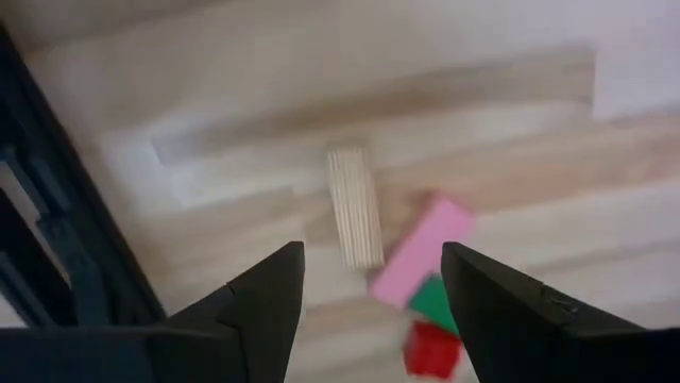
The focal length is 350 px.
Looking at this frame, how far are the fingertips from the pink block seen at (422, 250)? In inches, please. Roughly is fine.
4 inches

In the approach direction, what's the distance between the fingertips and the pale wooden bar seen at (354, 207)? In inches, please. Roughly is fine.
4 inches

